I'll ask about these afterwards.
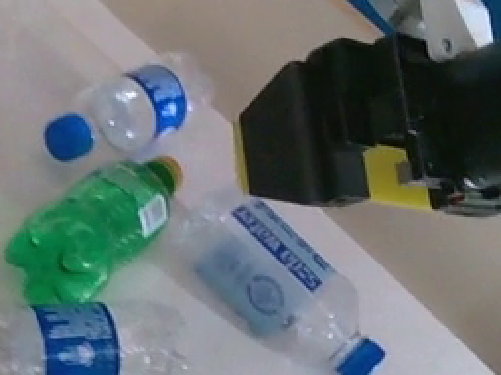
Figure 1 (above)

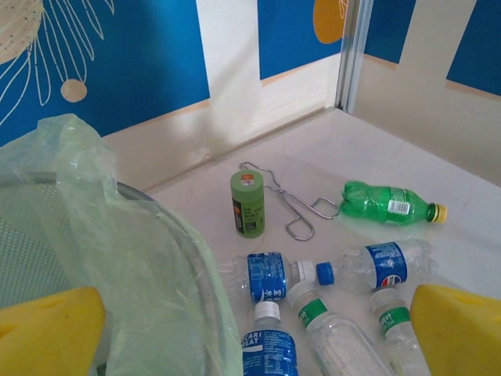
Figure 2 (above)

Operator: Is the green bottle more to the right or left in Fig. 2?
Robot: right
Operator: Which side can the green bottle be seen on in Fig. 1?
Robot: left
